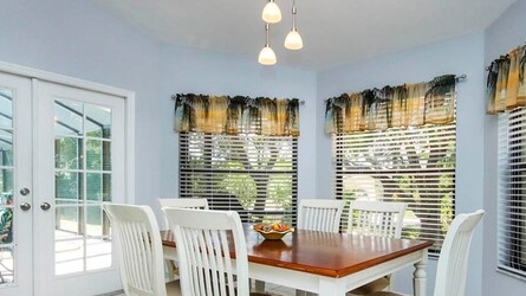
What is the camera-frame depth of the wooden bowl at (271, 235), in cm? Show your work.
Edge pixels: (255, 231), (292, 231)
Real size across the line of sight: about 21.9 cm
Size in the image = 292 - 255 = 37 px
Focal length: about 350 px
Depth = focal length * real size / size in the image = 350 * 21.9 / 37 = 207.2 cm
